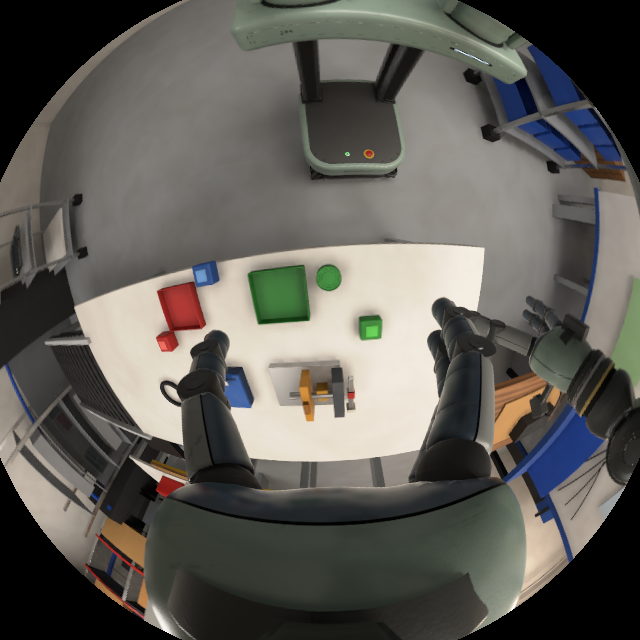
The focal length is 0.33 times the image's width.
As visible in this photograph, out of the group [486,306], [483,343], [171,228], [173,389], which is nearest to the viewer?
[483,343]

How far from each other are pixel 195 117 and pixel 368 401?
6.265 feet

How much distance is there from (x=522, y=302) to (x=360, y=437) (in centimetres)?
181.2

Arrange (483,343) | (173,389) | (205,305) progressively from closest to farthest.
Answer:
(483,343) → (205,305) → (173,389)

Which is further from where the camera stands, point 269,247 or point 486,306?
point 486,306

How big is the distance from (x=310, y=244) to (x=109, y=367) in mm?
1315

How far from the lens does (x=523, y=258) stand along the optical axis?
107.9cm

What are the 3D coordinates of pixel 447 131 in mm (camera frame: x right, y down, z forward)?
(818, -1210, 774)

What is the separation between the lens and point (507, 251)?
1.077 meters

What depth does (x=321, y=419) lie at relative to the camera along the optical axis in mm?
683

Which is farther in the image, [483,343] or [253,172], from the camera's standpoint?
[253,172]

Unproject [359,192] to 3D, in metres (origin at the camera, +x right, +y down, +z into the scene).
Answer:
(0.222, -0.717, 1.017)

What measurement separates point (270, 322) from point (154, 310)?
407 millimetres

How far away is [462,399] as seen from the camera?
0.044 metres

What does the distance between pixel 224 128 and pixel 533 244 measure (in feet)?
8.043

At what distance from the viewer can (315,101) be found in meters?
0.593

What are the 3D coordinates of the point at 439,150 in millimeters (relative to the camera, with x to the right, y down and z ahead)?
(741, -1052, 849)

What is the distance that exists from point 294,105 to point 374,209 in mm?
840

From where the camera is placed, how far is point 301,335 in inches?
21.32

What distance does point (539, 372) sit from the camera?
11.5cm

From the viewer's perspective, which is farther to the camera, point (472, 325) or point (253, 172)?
point (253, 172)

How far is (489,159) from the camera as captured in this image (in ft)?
2.642

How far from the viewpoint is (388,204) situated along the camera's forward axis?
1037 mm
